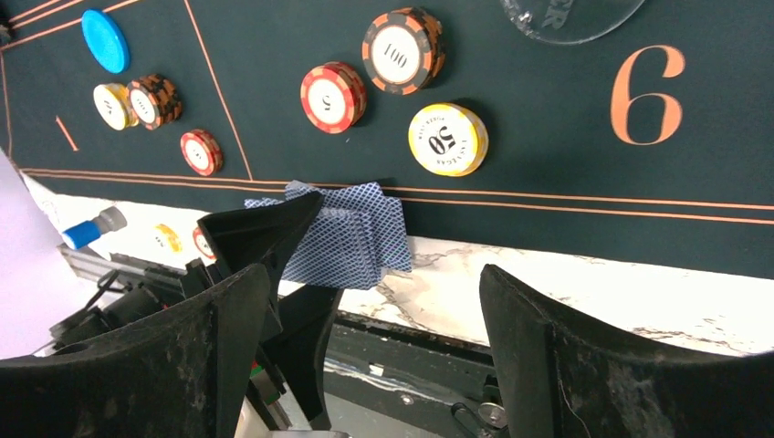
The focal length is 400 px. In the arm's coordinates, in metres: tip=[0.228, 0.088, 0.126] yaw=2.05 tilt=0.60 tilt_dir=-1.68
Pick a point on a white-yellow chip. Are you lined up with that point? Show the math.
White-yellow chip: at (447, 145)
Going straight down, the gripper lands at: (465, 175)
Gap right in the picture: about -0.011 m
Gap up in the picture: about 0.016 m
Picture right, in the arm's axes = (cos(yaw), sin(yaw)) = (cos(2.05), sin(2.05)) = (-0.461, 0.887)
Picture up, in the arm's axes = (-sin(yaw), cos(yaw)) = (-0.887, -0.461)
Move = gap right * picture right + gap up * picture up = -0.011 * (-0.461, 0.887) + 0.016 * (-0.887, -0.461) = (-0.009, -0.017) m
New position = tip + move = (0.228, 0.088) + (-0.009, -0.017) = (0.219, 0.071) m
Length of the move = sqrt((-0.009)^2 + (-0.017)^2) = 0.019 m
Lined up (within 0.02 m)? 0.019 < 0.02, so yes
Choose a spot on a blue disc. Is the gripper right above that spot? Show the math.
Blue disc: at (103, 36)
Going straight down, the gripper lands at: (465, 175)
Gap right in the picture: about -0.329 m
Gap up in the picture: about 0.056 m
Picture right, in the arm's axes = (cos(yaw), sin(yaw)) = (cos(2.05), sin(2.05)) = (-0.461, 0.887)
Picture up, in the arm's axes = (-sin(yaw), cos(yaw)) = (-0.887, -0.461)
Move = gap right * picture right + gap up * picture up = -0.329 * (-0.461, 0.887) + 0.056 * (-0.887, -0.461) = (0.102, -0.318) m
New position = tip + move = (0.228, 0.088) + (0.102, -0.318) = (0.330, -0.230) m
Length of the move = sqrt(0.102^2 + (-0.318)^2) = 0.334 m
Lined up (within 0.02 m)? 0.334 >= 0.02, so no
